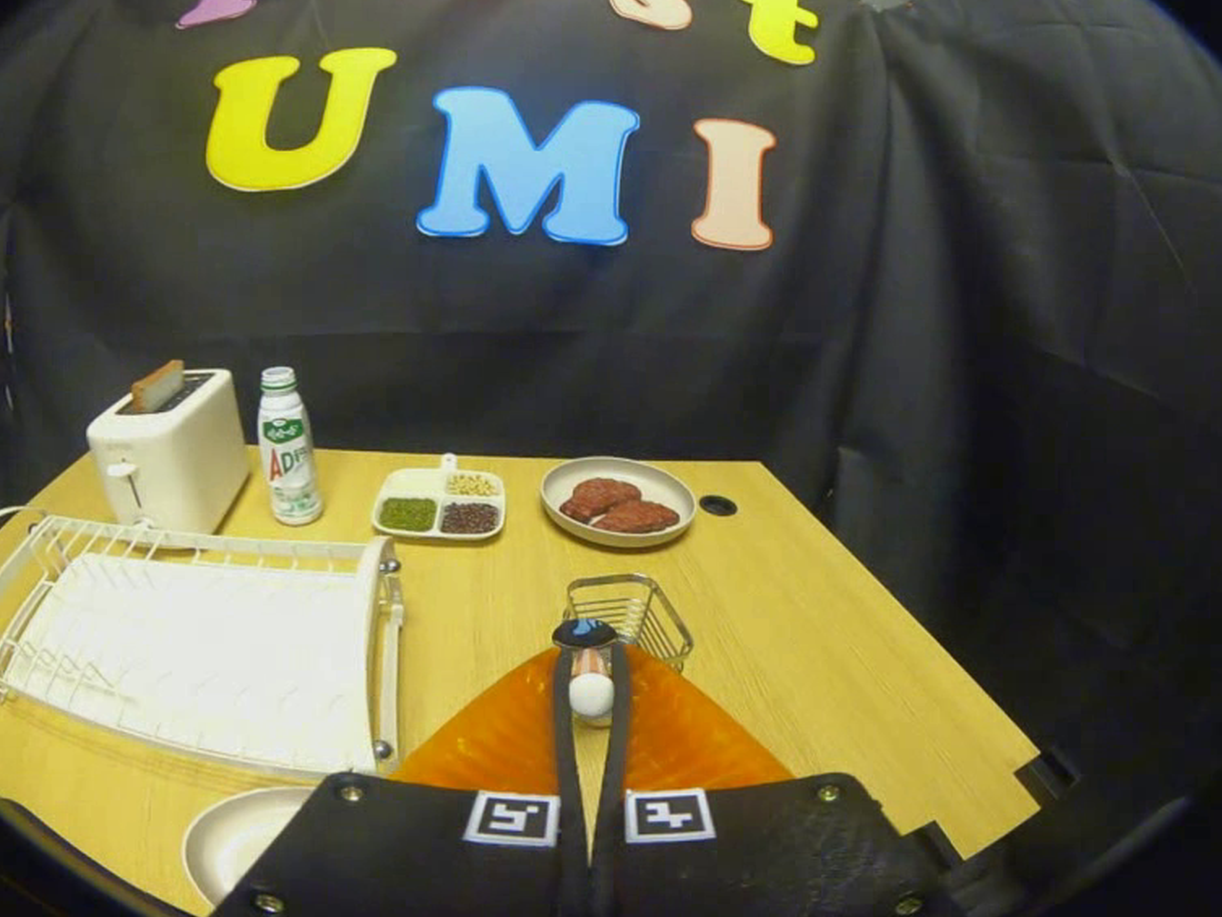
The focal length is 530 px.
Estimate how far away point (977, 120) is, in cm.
60.7
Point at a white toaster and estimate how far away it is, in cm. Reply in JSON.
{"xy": [166, 437], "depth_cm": 38.5}
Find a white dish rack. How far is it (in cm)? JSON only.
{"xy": [187, 637], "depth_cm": 32.8}
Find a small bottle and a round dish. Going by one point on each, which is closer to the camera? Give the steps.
Small bottle: pixel (281, 417), depth ≈ 47.5 cm
Round dish: pixel (656, 482), depth ≈ 70.4 cm
Depths: 47.5 < 70.4
Answer: small bottle
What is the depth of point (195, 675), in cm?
29.5
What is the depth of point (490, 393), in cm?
85.3
